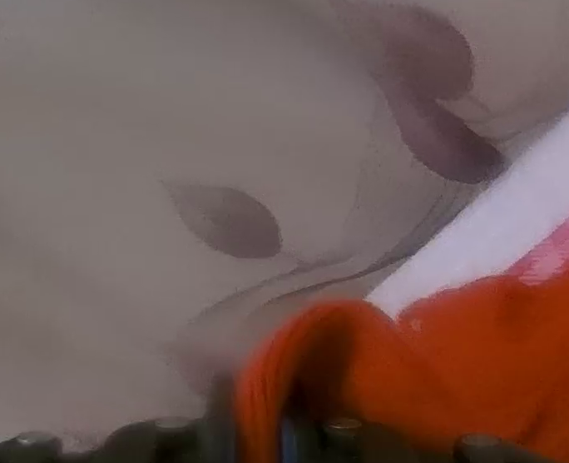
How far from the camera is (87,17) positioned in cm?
35.6

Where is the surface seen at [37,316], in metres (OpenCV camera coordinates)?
(-0.202, 0.068, 0.478)

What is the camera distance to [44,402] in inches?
20.67

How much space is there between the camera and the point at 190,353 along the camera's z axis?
1.598 ft

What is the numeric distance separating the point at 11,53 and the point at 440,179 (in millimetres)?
288

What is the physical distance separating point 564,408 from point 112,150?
12.57 inches

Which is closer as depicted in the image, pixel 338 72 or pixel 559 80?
pixel 559 80

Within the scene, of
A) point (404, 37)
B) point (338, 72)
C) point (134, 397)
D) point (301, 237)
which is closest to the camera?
point (404, 37)

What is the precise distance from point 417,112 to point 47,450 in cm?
31.8

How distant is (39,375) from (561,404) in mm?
447

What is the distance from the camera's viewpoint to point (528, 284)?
269 millimetres

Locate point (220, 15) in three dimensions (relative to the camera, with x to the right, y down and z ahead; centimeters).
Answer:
(-3.7, -12.8, 35.0)

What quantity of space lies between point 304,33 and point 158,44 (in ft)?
0.29

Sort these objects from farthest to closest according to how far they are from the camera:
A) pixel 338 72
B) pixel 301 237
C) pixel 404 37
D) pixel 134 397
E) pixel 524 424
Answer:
1. pixel 134 397
2. pixel 301 237
3. pixel 338 72
4. pixel 404 37
5. pixel 524 424

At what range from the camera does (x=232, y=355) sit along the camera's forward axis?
0.48m

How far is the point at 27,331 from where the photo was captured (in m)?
0.48

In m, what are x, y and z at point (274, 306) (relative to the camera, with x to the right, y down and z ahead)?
(-0.008, 0.054, 0.453)

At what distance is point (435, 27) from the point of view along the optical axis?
0.30m

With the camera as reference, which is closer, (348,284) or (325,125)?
(325,125)

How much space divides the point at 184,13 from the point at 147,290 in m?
0.21

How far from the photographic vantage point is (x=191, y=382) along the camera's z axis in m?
0.50

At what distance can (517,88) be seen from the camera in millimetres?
318

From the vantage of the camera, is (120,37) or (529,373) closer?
(529,373)
